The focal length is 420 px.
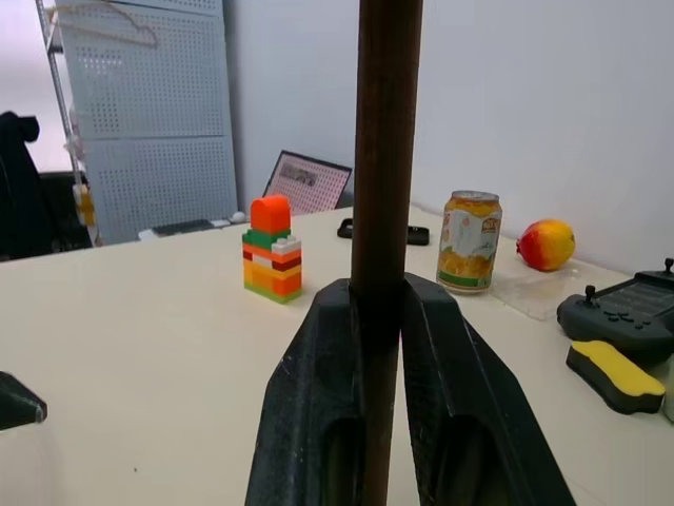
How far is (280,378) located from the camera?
0.069 m

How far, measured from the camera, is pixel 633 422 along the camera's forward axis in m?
0.304

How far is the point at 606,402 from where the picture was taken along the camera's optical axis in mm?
321

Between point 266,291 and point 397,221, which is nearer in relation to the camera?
point 397,221

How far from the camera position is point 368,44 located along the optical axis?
77 mm

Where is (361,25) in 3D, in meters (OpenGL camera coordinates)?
(0.006, 0.043, -0.078)

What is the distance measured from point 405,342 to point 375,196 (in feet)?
0.098

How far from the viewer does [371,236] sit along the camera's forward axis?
0.088m

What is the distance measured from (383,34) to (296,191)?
99.7cm

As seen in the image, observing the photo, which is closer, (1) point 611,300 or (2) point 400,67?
(2) point 400,67

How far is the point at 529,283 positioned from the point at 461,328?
1.680ft

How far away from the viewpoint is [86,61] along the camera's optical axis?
1173mm

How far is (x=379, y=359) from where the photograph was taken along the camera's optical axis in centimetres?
9.5

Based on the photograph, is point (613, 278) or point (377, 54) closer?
point (377, 54)

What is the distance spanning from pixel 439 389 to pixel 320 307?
0.027 m

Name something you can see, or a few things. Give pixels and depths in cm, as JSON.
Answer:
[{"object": "rod", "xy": [385, 137], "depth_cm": 8.1}]

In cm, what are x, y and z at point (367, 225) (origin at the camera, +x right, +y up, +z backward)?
(0.7, 0.6, -8.7)

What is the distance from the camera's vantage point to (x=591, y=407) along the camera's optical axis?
317mm
